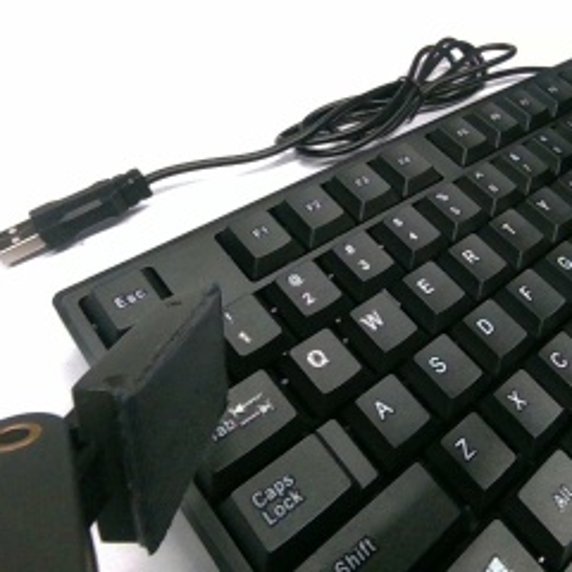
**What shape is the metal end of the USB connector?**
Flat and rectangular

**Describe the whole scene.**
A black computer keyboard with white lettering lies at an angle on a white surface. Its black cable is bundled behind it and ends in a USB plug at the left. A dark gripper finger reaches in from the lower left, in front of the keyboard's corner.

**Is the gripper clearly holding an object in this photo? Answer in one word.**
No

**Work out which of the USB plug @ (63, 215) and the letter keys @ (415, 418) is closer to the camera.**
the letter keys

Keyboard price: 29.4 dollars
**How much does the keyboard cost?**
The keyboard costs 29.4 dollars.

